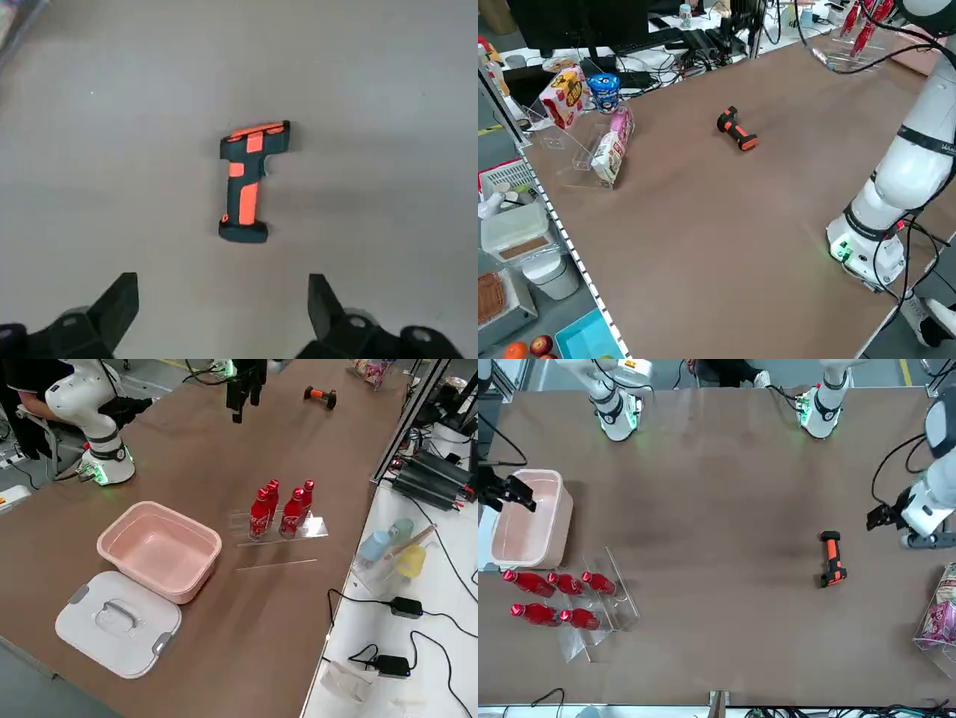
Query: Distance of the scanner at pixel (246, 179) from camera < 30cm? (Y/N)
Result: N
Query: Distance of the spot at (247, 258) from camera < 80cm? (Y/N)
Result: Y
Query: Distance of the spot at (454, 154) from camera < 20cm? (Y/N)
Result: N
Query: Distance of the spot at (418, 207) from camera < 100cm? (Y/N)
Result: Y
